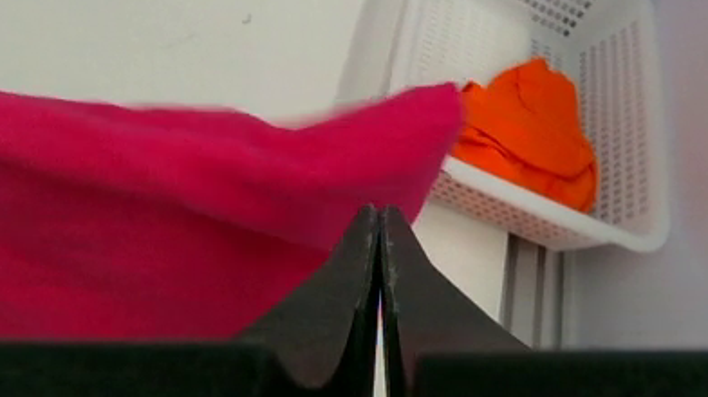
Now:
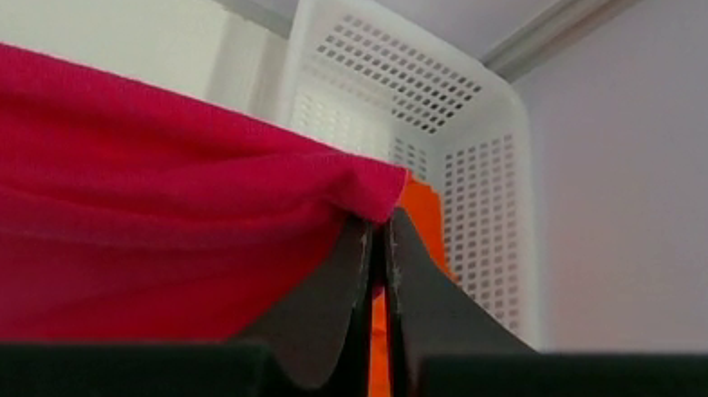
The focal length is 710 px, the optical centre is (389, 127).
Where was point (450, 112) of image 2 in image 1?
[580, 10]
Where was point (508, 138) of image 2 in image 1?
[633, 21]
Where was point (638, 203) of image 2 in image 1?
out of view
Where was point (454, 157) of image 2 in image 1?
[587, 53]
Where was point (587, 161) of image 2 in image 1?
[704, 16]
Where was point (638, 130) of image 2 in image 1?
out of view
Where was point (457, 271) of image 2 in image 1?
[592, 140]
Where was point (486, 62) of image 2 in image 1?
out of view
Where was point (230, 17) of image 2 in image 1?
out of view
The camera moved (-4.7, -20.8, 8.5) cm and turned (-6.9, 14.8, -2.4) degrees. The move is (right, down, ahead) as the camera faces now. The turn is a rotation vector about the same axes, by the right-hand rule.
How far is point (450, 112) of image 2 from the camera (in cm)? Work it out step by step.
In image 1: (580, 10)
Lens distortion: small
Corrected for the turn = (580, 10) rotated by (6.9, -14.8, 2.4) degrees = (401, -70)
Shift in y = -70 - 112 = -182 px
Pixels from centre = -70 - 127 = -197 px
Depth = (focal length * move down - pixels from centre * move ahead) / shift = (710 * (-20.8) - (-197) * 8.5) / (-182) = (-14768 - (-1674.5)) / (-182) = -13093.5 / (-182) = 71.9 cm
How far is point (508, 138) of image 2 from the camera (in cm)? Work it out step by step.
In image 1: (633, 21)
Lens distortion: small
Corrected for the turn = (633, 21) rotated by (6.9, -14.8, 2.4) degrees = (450, -54)
Shift in y = -54 - 138 = -192 px
Pixels from centre = -54 - 127 = -181 px
Depth = (focal length * move down - pixels from centre * move ahead) / shift = (710 * (-20.8) - (-181) * 8.5) / (-192) = (-14768 - (-1538.5)) / (-192) = -13229.5 / (-192) = 68.9 cm
